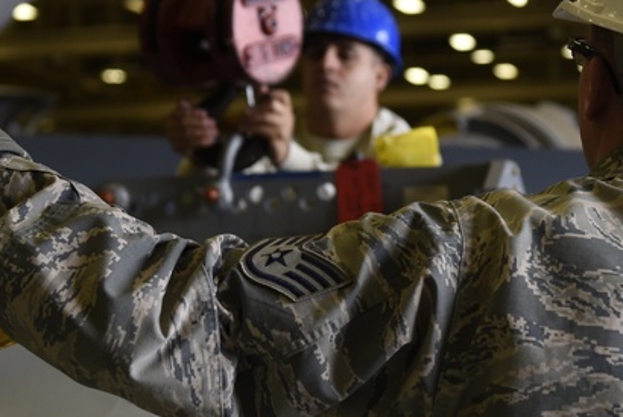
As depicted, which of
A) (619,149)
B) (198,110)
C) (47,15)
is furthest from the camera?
(47,15)

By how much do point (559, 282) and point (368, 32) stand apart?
3195mm

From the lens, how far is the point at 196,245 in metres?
1.38

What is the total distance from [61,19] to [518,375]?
17.5 m

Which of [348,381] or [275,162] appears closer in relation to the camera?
[348,381]

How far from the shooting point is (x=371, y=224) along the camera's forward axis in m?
1.37

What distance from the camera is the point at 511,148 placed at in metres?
5.44

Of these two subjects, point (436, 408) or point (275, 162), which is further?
point (275, 162)

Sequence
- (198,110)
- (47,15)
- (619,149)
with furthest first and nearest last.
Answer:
(47,15) > (198,110) > (619,149)

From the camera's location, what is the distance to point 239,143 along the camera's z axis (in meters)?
3.46

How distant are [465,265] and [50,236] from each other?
382 millimetres

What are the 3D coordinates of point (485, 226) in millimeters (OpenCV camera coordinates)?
(166, 17, 1378)

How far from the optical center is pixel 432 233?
1364mm

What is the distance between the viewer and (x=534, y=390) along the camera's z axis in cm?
134

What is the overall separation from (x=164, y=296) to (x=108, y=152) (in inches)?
196

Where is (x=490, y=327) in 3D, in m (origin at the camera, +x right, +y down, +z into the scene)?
(0.17, 0.11, 1.35)

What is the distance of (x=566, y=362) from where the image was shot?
134 cm

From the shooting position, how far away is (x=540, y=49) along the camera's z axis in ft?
60.1

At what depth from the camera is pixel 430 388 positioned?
1.38 metres

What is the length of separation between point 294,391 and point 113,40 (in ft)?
55.1

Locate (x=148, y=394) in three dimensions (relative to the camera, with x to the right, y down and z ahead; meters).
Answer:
(-0.14, 0.16, 1.27)

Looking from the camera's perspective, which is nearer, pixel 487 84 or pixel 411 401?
pixel 411 401

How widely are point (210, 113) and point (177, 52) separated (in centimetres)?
20
